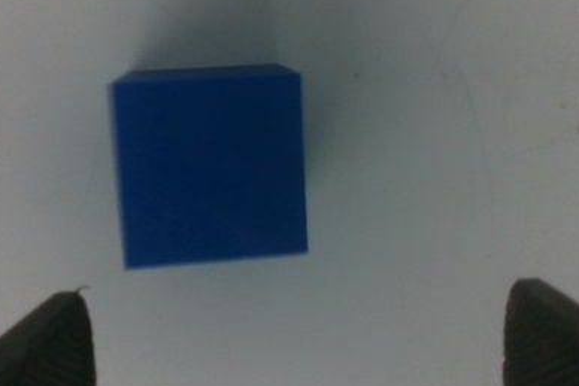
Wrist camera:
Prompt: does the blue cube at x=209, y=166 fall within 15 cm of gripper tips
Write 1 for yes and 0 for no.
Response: 1

